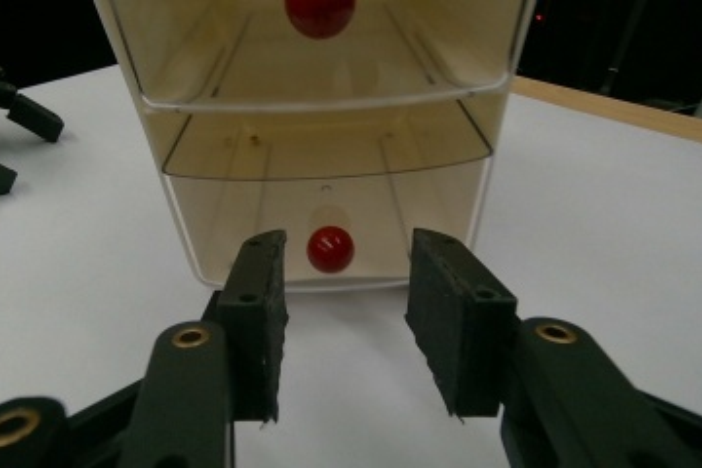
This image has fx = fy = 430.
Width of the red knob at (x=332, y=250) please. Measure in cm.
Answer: ~1.7 cm
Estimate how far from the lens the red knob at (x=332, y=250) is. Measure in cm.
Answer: ~15.2 cm
